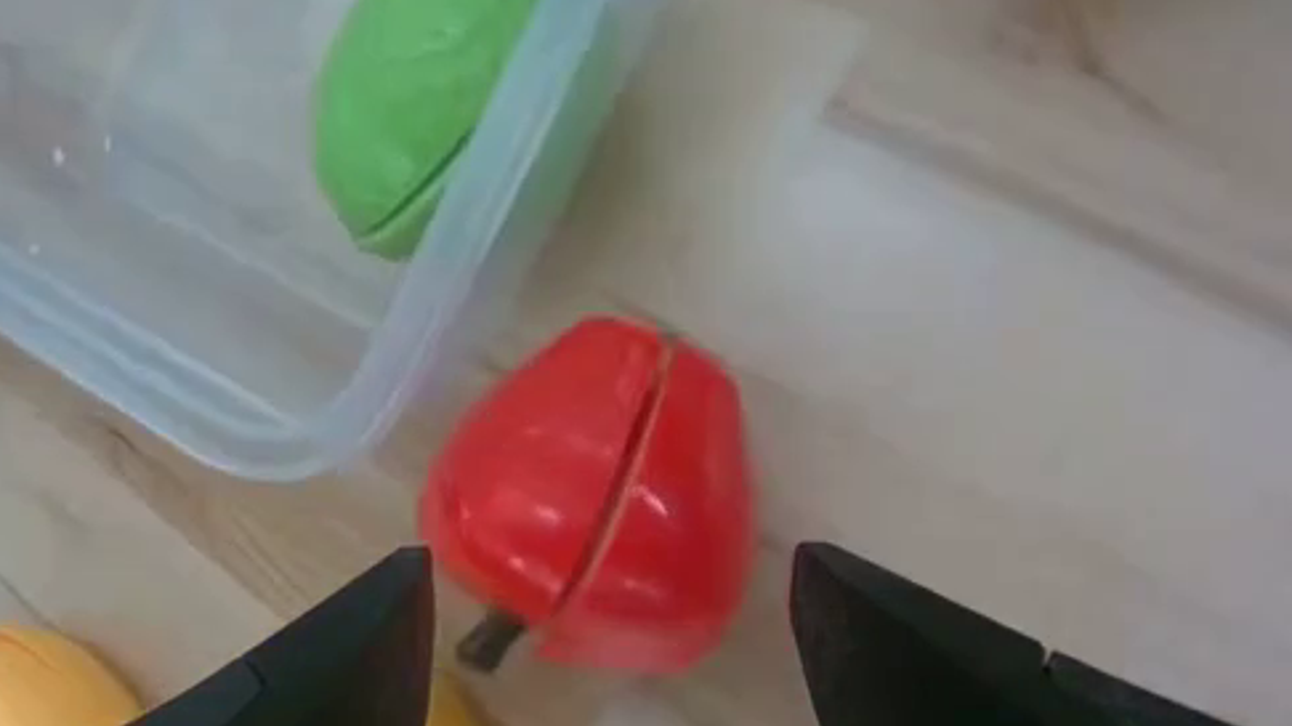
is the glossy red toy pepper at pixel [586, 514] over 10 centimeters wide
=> No.
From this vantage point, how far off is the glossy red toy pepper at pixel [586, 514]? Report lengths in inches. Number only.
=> 5.3
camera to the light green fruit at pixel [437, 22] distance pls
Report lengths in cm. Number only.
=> 14.8
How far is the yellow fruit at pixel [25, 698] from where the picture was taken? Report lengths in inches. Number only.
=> 7.8
